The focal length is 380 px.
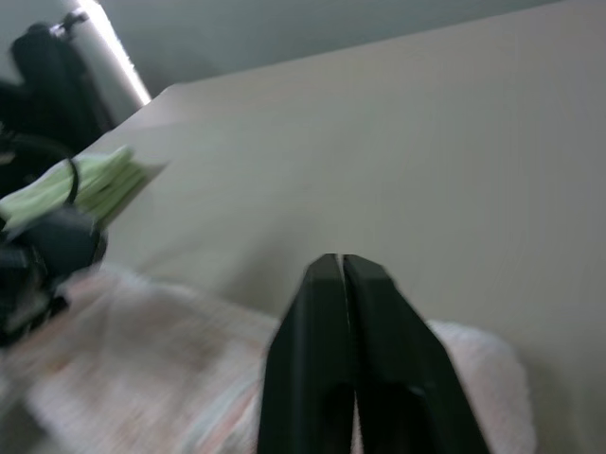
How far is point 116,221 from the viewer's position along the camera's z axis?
42.0cm

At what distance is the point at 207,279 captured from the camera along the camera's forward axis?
0.905 feet

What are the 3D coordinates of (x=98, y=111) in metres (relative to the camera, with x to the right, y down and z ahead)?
(-0.464, -0.272, 0.867)

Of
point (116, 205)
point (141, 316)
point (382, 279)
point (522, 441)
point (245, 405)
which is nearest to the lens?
point (382, 279)

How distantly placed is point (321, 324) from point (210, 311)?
19.5 centimetres

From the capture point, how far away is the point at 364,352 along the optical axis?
67 millimetres

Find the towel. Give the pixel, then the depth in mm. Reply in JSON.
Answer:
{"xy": [142, 349], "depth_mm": 244}

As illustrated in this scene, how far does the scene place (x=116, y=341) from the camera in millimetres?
258

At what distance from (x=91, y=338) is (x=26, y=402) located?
0.052m

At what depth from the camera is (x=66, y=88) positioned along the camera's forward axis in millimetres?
864

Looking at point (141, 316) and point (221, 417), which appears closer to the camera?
point (221, 417)

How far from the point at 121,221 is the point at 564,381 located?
409mm

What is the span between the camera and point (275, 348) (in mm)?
66

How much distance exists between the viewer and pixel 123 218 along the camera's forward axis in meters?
0.421

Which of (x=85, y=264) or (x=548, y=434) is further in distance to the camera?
(x=85, y=264)

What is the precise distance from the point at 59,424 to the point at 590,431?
26.9 centimetres

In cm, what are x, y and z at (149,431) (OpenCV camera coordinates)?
(-7.9, 10.9, 19.7)

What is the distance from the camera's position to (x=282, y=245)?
0.277 metres
